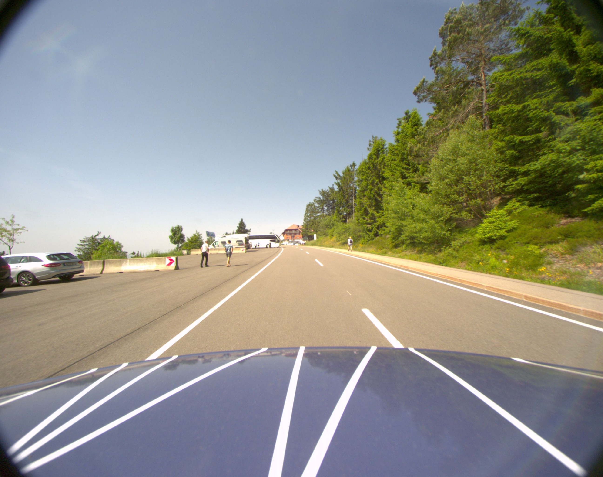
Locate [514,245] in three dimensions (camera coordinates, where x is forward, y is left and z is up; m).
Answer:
(8.99, -8.97, -0.21)

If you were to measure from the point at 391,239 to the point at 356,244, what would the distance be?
1199 centimetres

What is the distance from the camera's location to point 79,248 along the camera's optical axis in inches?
2980

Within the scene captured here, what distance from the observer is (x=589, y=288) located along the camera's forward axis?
5815mm

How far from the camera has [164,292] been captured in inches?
295

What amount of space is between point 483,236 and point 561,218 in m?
2.69

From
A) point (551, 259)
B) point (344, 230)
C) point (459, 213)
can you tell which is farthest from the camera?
point (344, 230)

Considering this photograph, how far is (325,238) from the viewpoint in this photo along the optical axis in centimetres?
6016

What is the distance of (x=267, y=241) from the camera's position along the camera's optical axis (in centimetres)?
5253

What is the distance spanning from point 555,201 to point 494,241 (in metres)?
3.34

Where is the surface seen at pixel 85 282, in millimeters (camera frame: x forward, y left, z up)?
(10253, 10492, -2021)

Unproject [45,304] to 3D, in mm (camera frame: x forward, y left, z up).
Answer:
(6472, 7876, -1929)

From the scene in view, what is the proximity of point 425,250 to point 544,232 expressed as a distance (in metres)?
7.04

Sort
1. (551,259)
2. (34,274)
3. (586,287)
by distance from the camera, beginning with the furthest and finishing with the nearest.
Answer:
(34,274)
(551,259)
(586,287)

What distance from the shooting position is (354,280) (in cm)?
838

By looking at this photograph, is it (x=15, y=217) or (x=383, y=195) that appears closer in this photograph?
(x=15, y=217)

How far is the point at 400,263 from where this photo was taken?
41.8 feet

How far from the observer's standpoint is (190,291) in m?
7.49

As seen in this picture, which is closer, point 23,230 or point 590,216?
point 590,216

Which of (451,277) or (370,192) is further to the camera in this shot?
(370,192)

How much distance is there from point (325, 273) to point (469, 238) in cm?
822

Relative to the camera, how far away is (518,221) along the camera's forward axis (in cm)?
989

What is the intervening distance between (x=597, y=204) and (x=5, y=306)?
19696 mm
